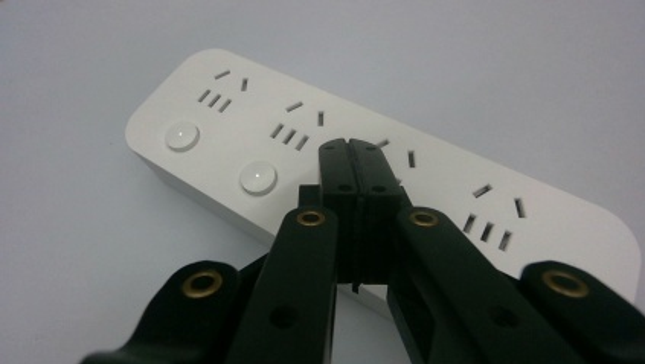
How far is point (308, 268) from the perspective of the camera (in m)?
0.062

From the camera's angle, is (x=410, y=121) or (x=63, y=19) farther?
(x=63, y=19)

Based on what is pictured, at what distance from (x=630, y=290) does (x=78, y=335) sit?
0.689ft

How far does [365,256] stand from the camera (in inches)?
3.39

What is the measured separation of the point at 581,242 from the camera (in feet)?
0.365

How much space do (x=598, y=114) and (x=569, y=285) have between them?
0.154 meters

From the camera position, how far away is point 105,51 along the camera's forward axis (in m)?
0.225

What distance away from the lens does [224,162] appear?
13.8 centimetres

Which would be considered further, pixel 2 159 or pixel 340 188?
pixel 2 159

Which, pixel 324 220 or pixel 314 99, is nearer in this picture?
pixel 324 220

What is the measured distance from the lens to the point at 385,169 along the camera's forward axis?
9.5cm

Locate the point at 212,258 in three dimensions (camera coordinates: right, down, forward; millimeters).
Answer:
(-51, 35, 153)

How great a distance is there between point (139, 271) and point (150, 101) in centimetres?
8.0

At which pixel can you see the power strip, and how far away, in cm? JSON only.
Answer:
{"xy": [426, 189], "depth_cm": 12.5}

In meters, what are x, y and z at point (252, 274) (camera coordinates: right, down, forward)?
(-0.015, 0.020, 0.070)

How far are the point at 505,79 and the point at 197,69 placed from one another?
166 mm

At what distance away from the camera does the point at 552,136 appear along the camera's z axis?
0.166 m

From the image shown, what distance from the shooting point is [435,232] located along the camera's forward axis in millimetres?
73
